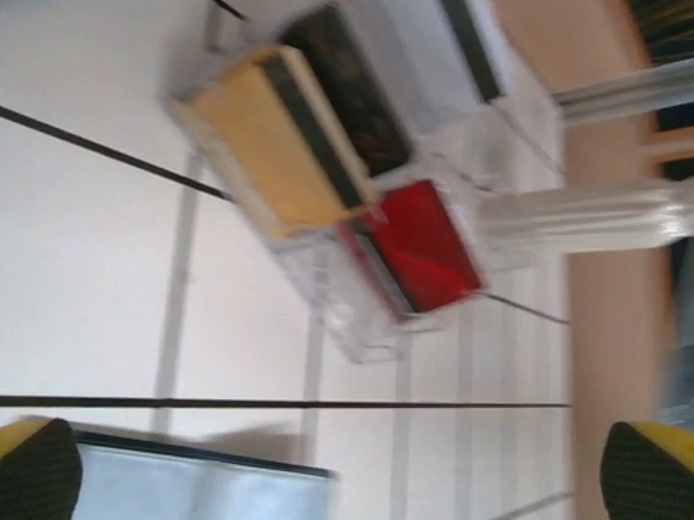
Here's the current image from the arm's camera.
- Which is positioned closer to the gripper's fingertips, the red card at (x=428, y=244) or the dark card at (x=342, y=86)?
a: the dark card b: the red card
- a
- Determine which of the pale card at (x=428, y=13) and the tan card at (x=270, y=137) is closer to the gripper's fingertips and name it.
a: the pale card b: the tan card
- b
